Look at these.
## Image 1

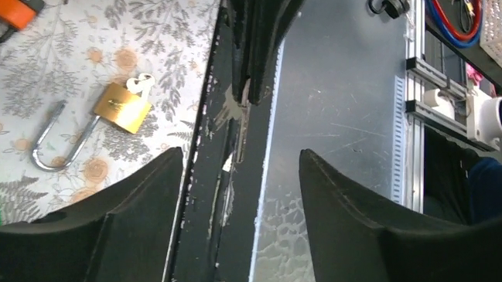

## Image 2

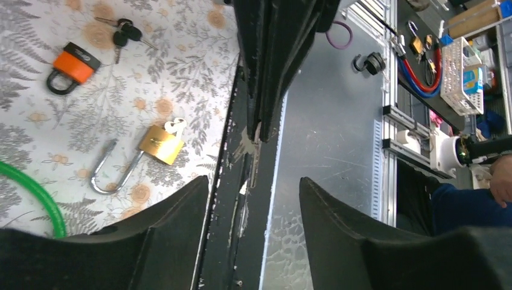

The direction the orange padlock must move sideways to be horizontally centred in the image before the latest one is right.
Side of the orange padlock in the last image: left.
